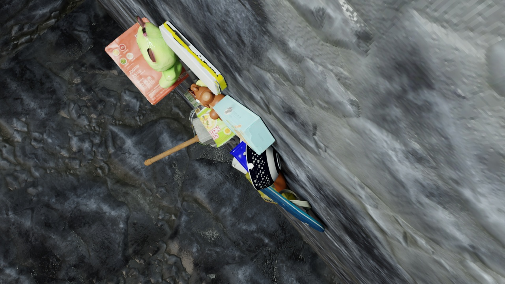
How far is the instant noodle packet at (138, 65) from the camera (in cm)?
113.3
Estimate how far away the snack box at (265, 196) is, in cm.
125.2
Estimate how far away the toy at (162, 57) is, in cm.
101.9
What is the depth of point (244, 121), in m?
0.790
